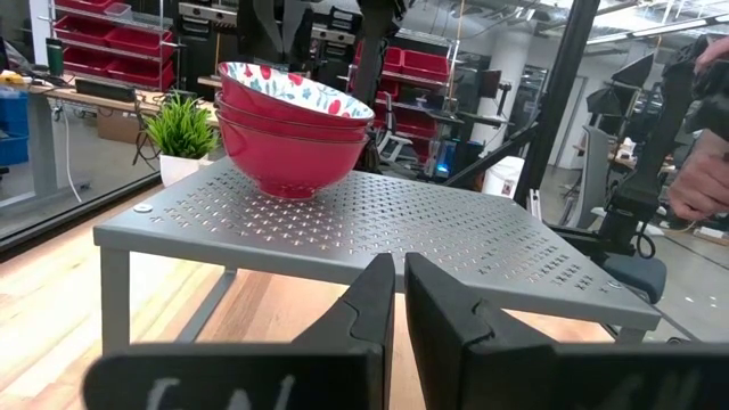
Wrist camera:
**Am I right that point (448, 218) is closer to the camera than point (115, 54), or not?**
Yes

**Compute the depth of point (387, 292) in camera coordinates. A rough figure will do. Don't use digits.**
Eight centimetres

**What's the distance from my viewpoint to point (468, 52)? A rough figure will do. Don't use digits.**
Three hundred seventy-four centimetres

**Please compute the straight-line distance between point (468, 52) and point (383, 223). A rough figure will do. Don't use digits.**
Three hundred ninety-six centimetres

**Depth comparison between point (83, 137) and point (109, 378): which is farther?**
Point (83, 137)

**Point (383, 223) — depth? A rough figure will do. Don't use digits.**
Twenty-seven centimetres

